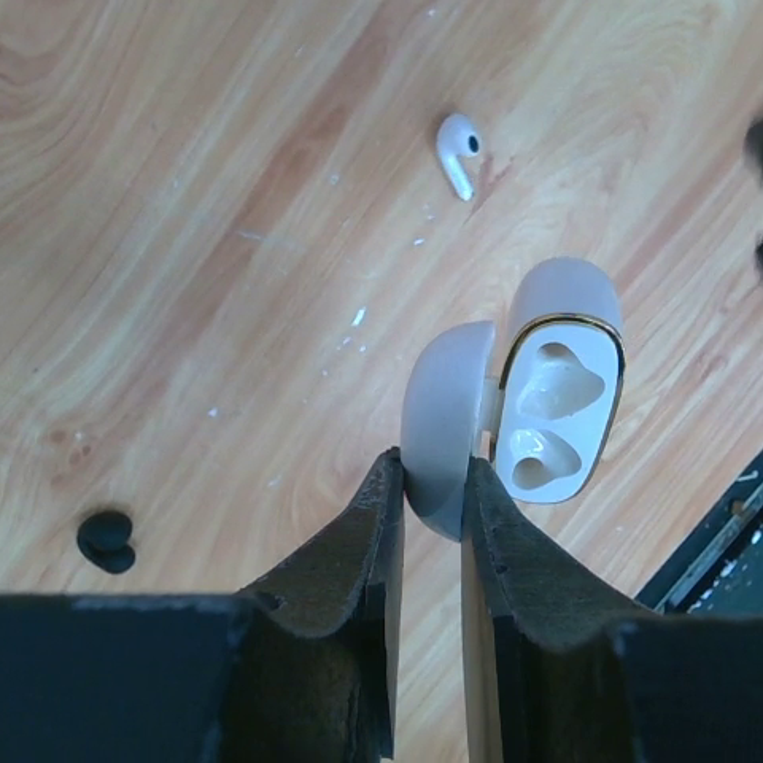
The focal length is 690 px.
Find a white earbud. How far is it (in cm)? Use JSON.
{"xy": [460, 142], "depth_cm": 25.8}
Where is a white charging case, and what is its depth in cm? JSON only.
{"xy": [544, 406], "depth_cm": 13.6}
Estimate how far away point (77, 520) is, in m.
0.278
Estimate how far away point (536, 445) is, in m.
0.146
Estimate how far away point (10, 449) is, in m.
0.262
